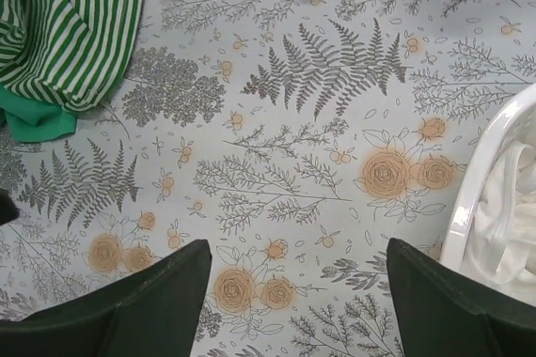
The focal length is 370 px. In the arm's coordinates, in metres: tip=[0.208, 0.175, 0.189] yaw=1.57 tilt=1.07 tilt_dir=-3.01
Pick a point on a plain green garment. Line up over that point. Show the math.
Plain green garment: pixel (34, 121)
Where the gripper would land: (351, 259)
Gap right in the image ≈ -0.343 m
Gap up in the image ≈ 0.153 m
Image right, in the arm's axes = (cos(yaw), sin(yaw)) = (cos(1.57), sin(1.57)) = (0.001, 1.000)
Image up, in the arm's axes = (-sin(yaw), cos(yaw)) = (-1.000, 0.001)
Move = gap right × image right + gap up × image up = -0.343 × (0.001, 1.000) + 0.153 × (-1.000, 0.001) = (-0.153, -0.343) m
Goal = tip + move = (0.208, 0.175) + (-0.153, -0.343) = (0.055, -0.168) m
Distance to move = √((-0.153)² + (-0.343)²) = 0.376 m
Lined up before the move (within 0.02 m)? 0.376 ≥ 0.02, so no
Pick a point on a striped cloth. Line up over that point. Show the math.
Striped cloth: pixel (68, 23)
Where the gripper would land: (351, 259)
Gap right in the image ≈ -0.270 m
Gap up in the image ≈ 0.235 m
Image right, in the arm's axes = (cos(yaw), sin(yaw)) = (cos(1.57), sin(1.57)) = (0.001, 1.000)
Image up, in the arm's axes = (-sin(yaw), cos(yaw)) = (-1.000, 0.001)
Move = gap right × image right + gap up × image up = -0.270 × (0.001, 1.000) + 0.235 × (-1.000, 0.001) = (-0.235, -0.270) m
Goal = tip + move = (0.208, 0.175) + (-0.235, -0.270) = (-0.027, -0.095) m
Distance to move = √((-0.235)² + (-0.270)²) = 0.358 m
Lined up before the move (within 0.02 m)? 0.358 ≥ 0.02, so no
